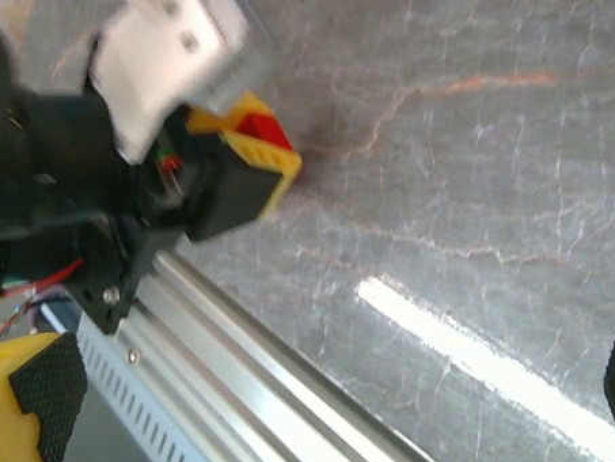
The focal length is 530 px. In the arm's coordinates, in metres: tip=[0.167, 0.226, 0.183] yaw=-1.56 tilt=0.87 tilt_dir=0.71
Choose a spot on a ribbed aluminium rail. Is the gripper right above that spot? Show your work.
Ribbed aluminium rail: at (297, 368)
Going straight down, the gripper lands at: (583, 292)
Offset right in the picture ≈ -0.163 m
Offset up in the picture ≈ -0.050 m
Picture right, in the arm's axes = (cos(yaw), sin(yaw)) = (cos(-1.56), sin(-1.56)) = (0.011, -1.000)
Picture up, in the arm's axes = (-sin(yaw), cos(yaw)) = (1.000, 0.011)
Move = offset right × picture right + offset up × picture up = -0.163 × (0.011, -1.000) + (-0.050) × (1.000, 0.011) = (-0.052, 0.162) m
New position = tip + move = (0.167, 0.226) + (-0.052, 0.162) = (0.115, 0.388) m
Length of the move = √((-0.052)² + 0.162²) = 0.170 m
Lined up (within 0.02 m)? 0.170 ≥ 0.02, so no
